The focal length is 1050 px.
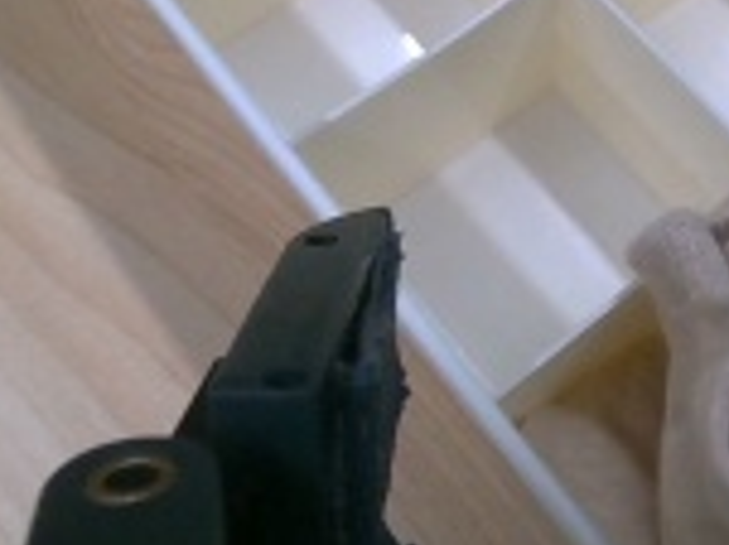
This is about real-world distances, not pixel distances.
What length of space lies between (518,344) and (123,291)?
8.6 centimetres

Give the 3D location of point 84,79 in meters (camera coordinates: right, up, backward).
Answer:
(-0.064, 0.045, -0.254)

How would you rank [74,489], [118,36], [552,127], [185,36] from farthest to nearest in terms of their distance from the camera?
1. [118,36]
2. [552,127]
3. [185,36]
4. [74,489]

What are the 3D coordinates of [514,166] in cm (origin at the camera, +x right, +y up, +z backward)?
(3.3, 2.3, -22.7)

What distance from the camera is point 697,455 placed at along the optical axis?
0.517 ft

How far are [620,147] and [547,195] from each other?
0.02 m

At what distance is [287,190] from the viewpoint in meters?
0.24

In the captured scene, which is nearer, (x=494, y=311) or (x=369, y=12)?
(x=494, y=311)

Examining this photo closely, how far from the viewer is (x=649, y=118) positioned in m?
0.20

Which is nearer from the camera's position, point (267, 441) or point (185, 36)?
point (267, 441)

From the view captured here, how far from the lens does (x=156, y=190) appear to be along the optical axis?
242 millimetres

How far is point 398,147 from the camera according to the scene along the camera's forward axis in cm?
21.0

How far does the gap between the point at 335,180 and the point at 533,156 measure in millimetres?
49

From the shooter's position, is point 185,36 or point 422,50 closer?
point 185,36

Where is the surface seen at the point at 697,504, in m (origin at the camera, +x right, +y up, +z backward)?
(0.052, -0.036, -0.160)

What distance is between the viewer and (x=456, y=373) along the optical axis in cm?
13.9

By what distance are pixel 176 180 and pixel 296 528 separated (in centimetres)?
17.7

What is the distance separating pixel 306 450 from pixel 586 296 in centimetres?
15.3

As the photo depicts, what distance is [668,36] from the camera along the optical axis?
0.23m

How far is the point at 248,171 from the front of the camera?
240 millimetres

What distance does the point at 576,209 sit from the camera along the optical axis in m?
0.22

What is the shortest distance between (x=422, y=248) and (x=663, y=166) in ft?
0.18

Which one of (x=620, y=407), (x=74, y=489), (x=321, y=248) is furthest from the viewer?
(x=620, y=407)
